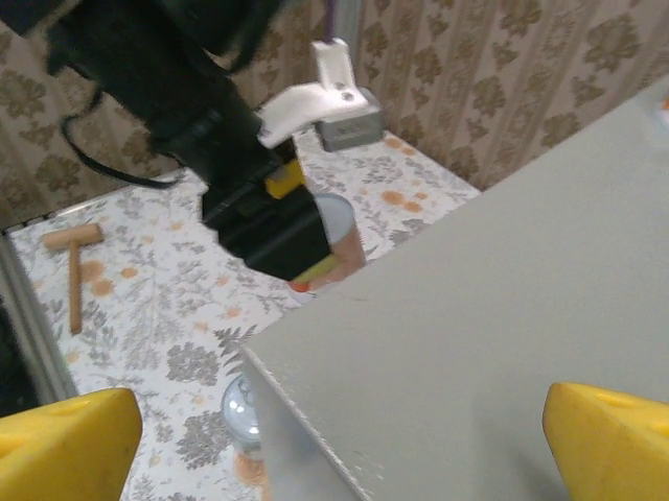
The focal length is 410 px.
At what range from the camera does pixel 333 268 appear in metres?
0.305

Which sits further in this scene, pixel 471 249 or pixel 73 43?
pixel 73 43

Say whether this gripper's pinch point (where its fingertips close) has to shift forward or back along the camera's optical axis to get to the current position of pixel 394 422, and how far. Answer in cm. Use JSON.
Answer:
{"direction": "forward", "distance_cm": 2.3}

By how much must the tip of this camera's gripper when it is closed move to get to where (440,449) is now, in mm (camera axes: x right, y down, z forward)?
(27, 19, 19)

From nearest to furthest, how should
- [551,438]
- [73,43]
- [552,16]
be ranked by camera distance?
1. [551,438]
2. [73,43]
3. [552,16]

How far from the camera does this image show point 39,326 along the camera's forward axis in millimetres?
508

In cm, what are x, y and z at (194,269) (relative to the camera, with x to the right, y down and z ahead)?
(-20.6, 2.8, 59.0)

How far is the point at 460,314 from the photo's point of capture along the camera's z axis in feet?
0.472

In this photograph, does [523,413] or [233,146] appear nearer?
[523,413]

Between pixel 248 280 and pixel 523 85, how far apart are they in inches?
20.78

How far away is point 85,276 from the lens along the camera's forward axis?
22.33 inches

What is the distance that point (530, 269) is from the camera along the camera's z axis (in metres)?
0.162

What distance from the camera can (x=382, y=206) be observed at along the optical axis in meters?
0.722

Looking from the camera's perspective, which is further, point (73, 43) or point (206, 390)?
point (206, 390)

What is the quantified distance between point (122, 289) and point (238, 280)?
157mm

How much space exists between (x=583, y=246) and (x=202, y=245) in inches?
21.55

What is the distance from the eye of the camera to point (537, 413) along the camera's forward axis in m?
0.121

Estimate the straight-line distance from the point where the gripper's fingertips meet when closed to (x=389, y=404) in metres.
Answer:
0.031

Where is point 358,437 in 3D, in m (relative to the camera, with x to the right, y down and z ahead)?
(0.006, 0.052, 0.113)

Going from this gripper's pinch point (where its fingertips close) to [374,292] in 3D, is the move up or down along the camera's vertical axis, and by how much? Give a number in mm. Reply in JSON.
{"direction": "up", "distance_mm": 20}

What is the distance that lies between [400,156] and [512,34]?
0.949 ft

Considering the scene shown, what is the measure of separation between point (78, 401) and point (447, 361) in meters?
0.101

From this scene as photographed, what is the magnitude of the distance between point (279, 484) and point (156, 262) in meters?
0.466

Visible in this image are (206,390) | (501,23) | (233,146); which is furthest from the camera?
(501,23)

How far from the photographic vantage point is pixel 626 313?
151mm

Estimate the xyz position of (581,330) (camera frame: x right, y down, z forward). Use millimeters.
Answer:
(87, 29, 144)

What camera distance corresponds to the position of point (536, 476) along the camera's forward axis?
0.109 metres
